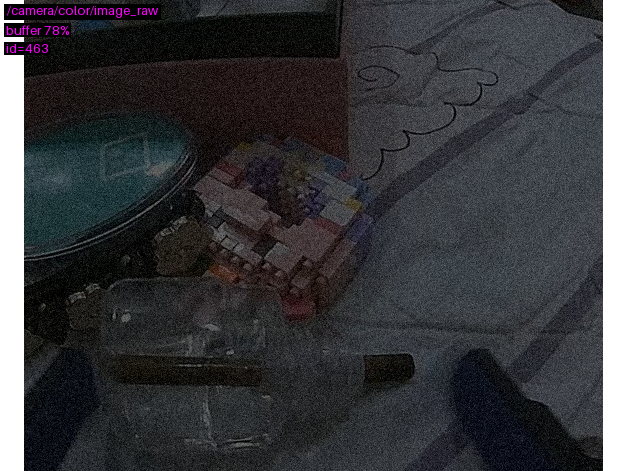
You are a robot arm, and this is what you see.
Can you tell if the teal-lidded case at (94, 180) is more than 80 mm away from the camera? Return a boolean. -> True
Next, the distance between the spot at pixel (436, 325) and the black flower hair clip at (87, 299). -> Around 93 mm, point to point.
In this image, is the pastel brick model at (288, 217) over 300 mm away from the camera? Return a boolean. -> False
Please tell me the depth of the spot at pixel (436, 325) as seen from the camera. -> It's 120 mm away.
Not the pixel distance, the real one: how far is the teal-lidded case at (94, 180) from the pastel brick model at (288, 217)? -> Approximately 58 mm.
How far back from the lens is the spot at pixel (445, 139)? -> It's roughly 163 mm from the lens.
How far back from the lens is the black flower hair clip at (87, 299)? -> Its depth is about 109 mm.
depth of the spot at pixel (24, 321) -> Maybe 113 mm.
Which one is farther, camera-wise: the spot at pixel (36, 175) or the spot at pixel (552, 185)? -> The spot at pixel (552, 185) sits farther back.
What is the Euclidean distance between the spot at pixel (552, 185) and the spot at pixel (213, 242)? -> Just about 117 mm.
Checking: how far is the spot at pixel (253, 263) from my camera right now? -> The camera is 113 mm from the spot at pixel (253, 263).
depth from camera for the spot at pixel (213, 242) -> Maybe 115 mm.
